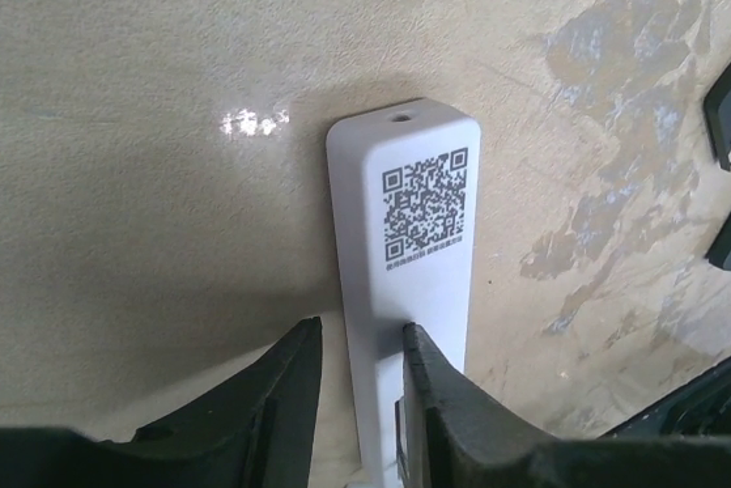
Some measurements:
Should the robot move its gripper left or right to line up with the white remote?
A) left
B) right
B)
Which way — right or left — should the gripper move to line up with the QR label?
A) right
B) left
A)
